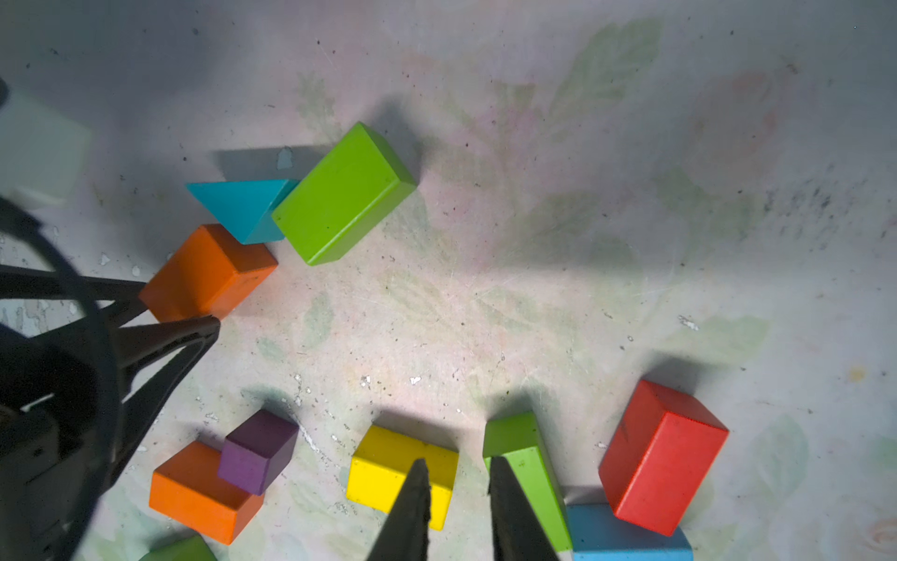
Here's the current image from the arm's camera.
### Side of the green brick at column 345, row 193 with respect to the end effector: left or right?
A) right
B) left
B

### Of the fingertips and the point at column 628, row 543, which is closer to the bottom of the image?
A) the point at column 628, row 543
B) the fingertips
A

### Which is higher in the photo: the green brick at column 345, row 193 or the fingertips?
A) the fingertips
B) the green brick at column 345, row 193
B

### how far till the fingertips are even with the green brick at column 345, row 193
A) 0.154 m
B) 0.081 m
B

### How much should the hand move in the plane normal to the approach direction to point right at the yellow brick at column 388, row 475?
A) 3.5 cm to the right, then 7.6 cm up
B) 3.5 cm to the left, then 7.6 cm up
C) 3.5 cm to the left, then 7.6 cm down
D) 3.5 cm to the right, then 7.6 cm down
C

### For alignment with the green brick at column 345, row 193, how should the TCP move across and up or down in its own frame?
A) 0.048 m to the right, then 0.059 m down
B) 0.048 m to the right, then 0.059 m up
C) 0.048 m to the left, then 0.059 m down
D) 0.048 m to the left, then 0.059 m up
D

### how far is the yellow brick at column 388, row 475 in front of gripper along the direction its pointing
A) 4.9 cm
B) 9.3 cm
A

